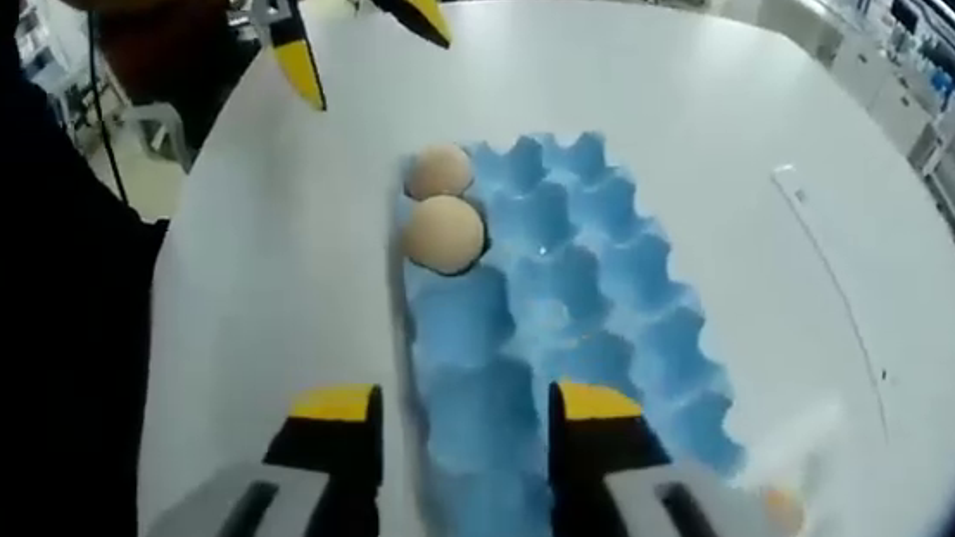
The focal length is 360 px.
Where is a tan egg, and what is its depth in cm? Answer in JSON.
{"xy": [444, 233], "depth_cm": 17.3}
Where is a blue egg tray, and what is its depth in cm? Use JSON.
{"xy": [570, 297], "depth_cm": 17.4}
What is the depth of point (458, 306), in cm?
17.3
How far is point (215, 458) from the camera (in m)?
0.136
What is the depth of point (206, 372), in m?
0.170
